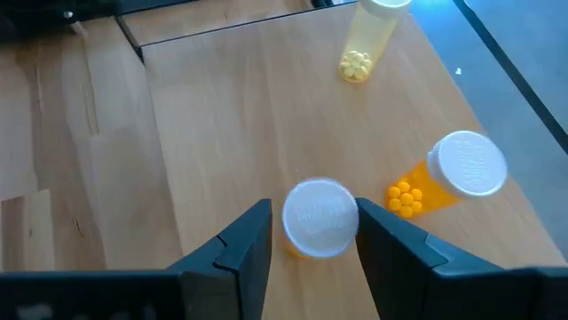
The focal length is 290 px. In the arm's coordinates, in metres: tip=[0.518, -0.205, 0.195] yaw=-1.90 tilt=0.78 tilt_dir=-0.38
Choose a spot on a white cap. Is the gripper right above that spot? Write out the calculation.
White cap: pixel (320, 218)
Spot straight below the gripper: (317, 208)
Gap right in the image: about -0.001 m
Gap up in the image: about -0.007 m
Image right, in the arm's axes = (cos(yaw), sin(yaw)) = (cos(-1.90), sin(-1.90)) = (-0.323, -0.946)
Image up, in the arm's axes = (-sin(yaw), cos(yaw)) = (0.946, -0.323)
Move = gap right * image right + gap up * image up = -0.001 * (-0.323, -0.946) + (-0.007) * (0.946, -0.323) = (-0.006, 0.003) m
Target = tip + move = (0.518, -0.205) + (-0.006, 0.003) = (0.512, -0.202) m
Distance to move = sqrt((-0.006)^2 + 0.003^2) = 0.007 m
Lined up (within 0.02 m)? 0.007 < 0.02, so yes
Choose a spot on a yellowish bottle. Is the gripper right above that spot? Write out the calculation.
Yellowish bottle: pixel (366, 36)
Spot straight below the gripper: (317, 208)
Gap right in the image: about 0.031 m
Gap up in the image: about 0.098 m
Image right, in the arm's axes = (cos(yaw), sin(yaw)) = (cos(-1.90), sin(-1.90)) = (-0.323, -0.946)
Image up, in the arm's axes = (-sin(yaw), cos(yaw)) = (0.946, -0.323)
Move = gap right * image right + gap up * image up = 0.031 * (-0.323, -0.946) + 0.098 * (0.946, -0.323) = (0.083, -0.061) m
Target = tip + move = (0.518, -0.205) + (0.083, -0.061) = (0.601, -0.266) m
Distance to move = sqrt(0.083^2 + (-0.061)^2) = 0.103 m
Lined up (within 0.02 m)? 0.103 >= 0.02, so no
